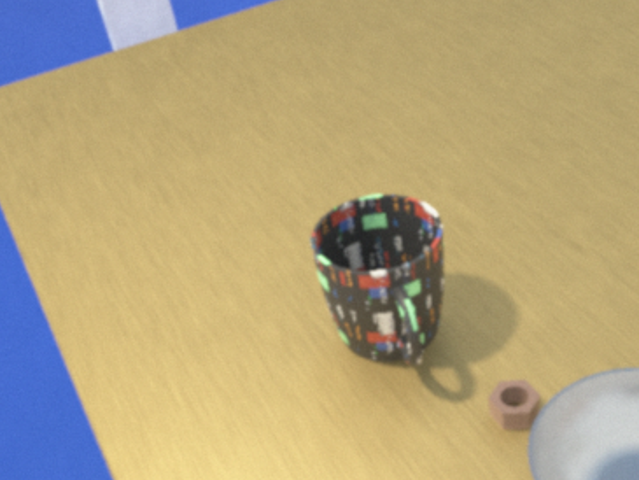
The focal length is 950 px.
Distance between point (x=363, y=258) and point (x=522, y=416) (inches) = 8
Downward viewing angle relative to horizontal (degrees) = 36
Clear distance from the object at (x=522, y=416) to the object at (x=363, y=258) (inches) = 2
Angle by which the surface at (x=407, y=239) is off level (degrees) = 86
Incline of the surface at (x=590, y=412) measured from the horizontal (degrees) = 51
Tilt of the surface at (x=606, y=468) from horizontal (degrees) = 1
